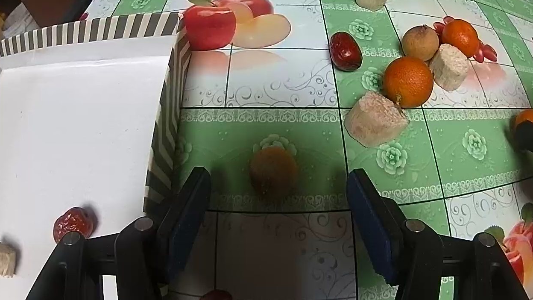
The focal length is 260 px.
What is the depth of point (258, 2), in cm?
20.4
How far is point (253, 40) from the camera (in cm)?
18.3
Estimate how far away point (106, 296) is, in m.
0.091
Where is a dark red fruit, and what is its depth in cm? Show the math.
Location: (344, 50)
Endpoints: (329, 55), (359, 47)
Size in the image = sqrt((359 - 329)**2 + (55 - 47)**2) = 31 px
Physical size ~ 2.0 cm
Distance = focal length * physical size / size in the image = 260 * 2.0 / 31 = 16.8 cm
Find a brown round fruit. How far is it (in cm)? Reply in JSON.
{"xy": [420, 42], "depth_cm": 15.8}
